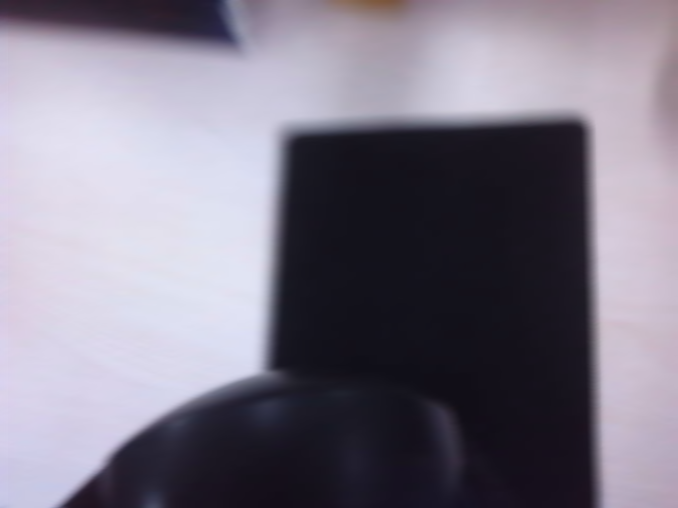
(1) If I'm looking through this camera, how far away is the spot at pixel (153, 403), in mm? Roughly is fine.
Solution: 297 millimeters
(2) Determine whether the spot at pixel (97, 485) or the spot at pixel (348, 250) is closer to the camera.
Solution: The spot at pixel (97, 485)
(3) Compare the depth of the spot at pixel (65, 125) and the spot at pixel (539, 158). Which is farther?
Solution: The spot at pixel (65, 125)
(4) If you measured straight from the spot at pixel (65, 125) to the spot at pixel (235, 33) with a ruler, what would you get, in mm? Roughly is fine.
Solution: 139 millimeters
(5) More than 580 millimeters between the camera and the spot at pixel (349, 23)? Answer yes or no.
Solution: No
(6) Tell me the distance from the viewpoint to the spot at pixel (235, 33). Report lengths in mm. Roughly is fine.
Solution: 309 millimeters
